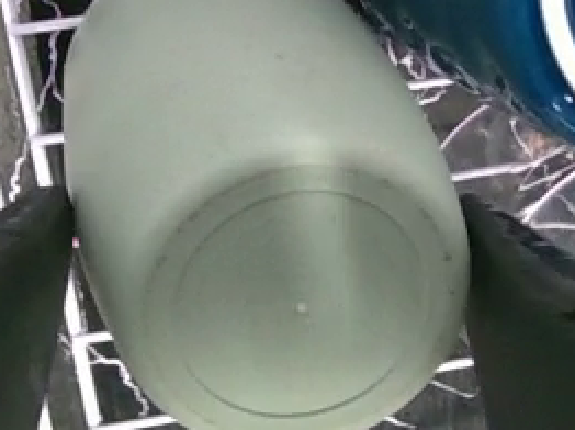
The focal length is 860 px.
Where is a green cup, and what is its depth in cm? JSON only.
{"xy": [277, 251], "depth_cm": 11.5}
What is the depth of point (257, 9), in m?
0.147
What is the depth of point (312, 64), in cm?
12.8
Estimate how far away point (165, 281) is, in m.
0.114
